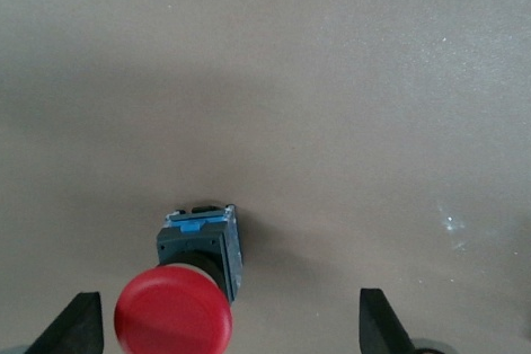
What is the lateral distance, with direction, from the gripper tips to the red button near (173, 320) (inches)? left 0.7 inches
